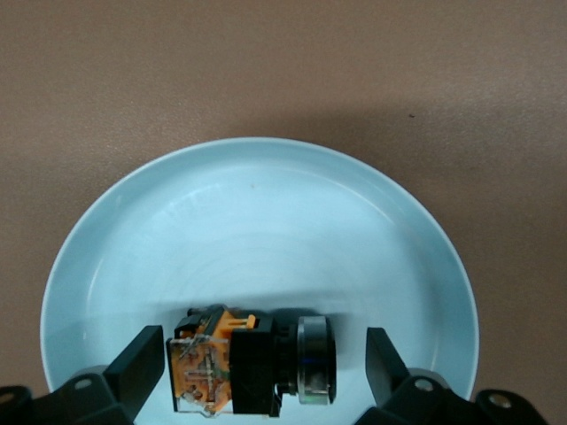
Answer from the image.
(1) Is the orange switch at pixel column 252, row 363 less than 1 cm from the gripper's fingertips?
Solution: no
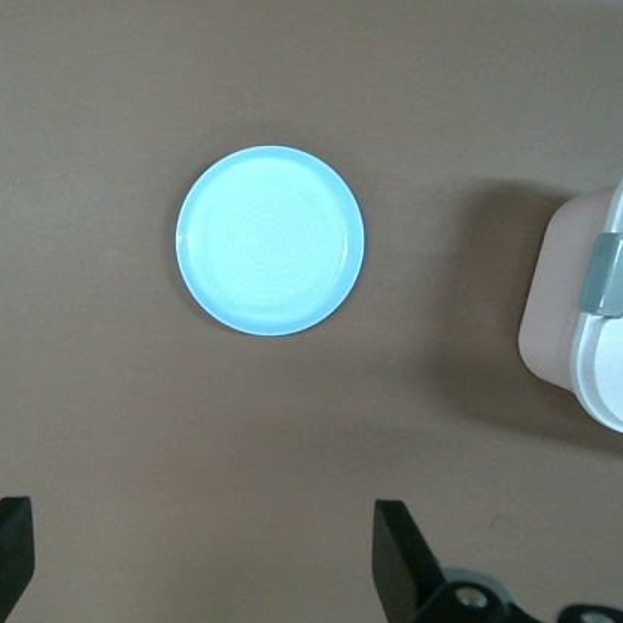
(2) Is the grey latch clip at pixel column 616, row 273 less than 100 cm from the gripper's fingertips?
Solution: yes
